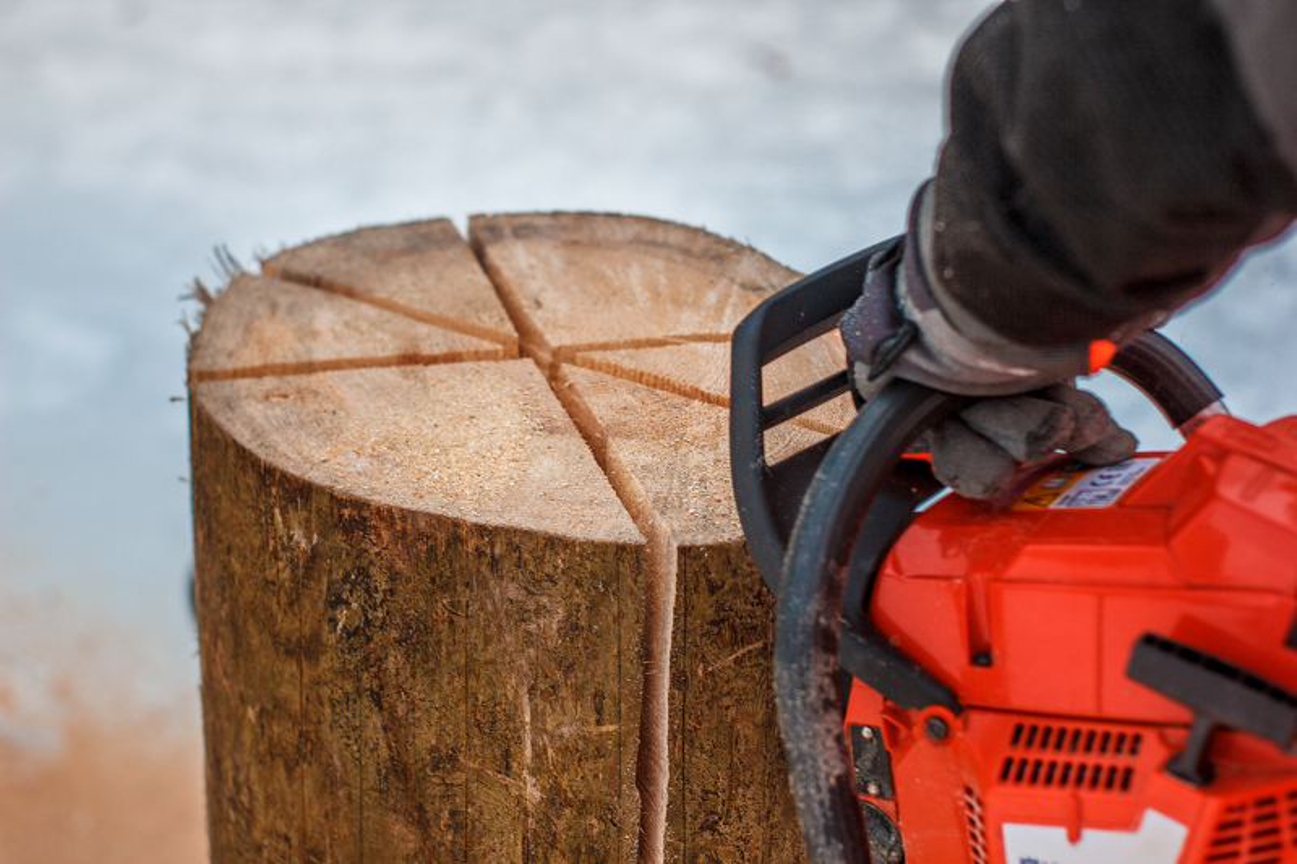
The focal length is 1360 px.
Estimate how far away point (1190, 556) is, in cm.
52.3
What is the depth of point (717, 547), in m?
0.675
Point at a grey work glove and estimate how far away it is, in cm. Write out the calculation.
Location: (973, 368)
Edge pixels: (863, 290), (1112, 462)
Size in pixels = sqrt((1112 - 863)**2 + (462 - 290)**2) = 303 px
Real size ~ 13.0 cm
Distance from the camera = focal length * real size / size in pixels = 1360 * 13.0 / 303 = 58.3 cm
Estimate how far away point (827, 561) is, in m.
0.549
